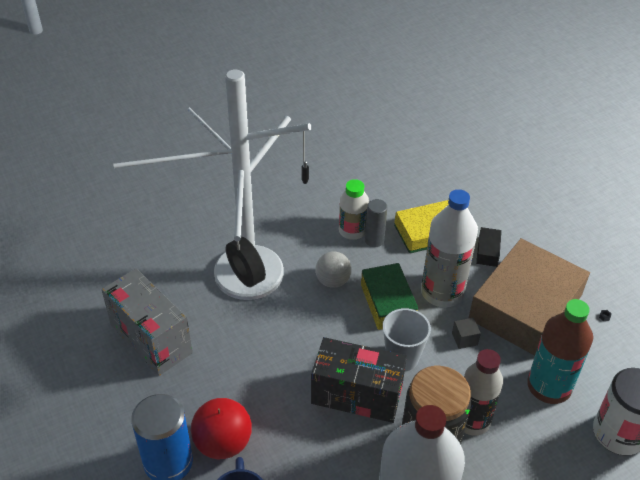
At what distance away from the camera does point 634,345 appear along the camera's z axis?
1317 mm

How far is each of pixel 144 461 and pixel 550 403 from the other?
57.4cm

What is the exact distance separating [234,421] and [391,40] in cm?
102.4

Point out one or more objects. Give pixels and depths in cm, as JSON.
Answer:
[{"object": "bottle", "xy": [561, 354], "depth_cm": 116.1}, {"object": "block", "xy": [466, 333], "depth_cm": 129.0}]

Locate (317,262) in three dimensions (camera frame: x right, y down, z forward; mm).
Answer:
(-4, 36, 1369)

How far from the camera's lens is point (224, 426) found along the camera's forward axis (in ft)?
3.708

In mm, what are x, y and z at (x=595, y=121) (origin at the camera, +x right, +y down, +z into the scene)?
(536, -231, 1686)

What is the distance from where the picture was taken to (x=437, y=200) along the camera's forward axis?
152.9 cm

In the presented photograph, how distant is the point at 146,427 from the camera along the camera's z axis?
107.1cm

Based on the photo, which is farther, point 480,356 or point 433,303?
point 433,303

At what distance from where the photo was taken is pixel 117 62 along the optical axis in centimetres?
179.9

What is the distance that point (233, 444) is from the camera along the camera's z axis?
1.134 m

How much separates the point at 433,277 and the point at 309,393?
0.261 m

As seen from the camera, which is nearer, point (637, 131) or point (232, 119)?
point (232, 119)

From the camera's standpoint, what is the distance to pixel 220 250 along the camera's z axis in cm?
144.0

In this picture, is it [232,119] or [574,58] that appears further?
[574,58]

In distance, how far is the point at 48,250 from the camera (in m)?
1.435

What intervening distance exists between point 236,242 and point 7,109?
0.804 metres
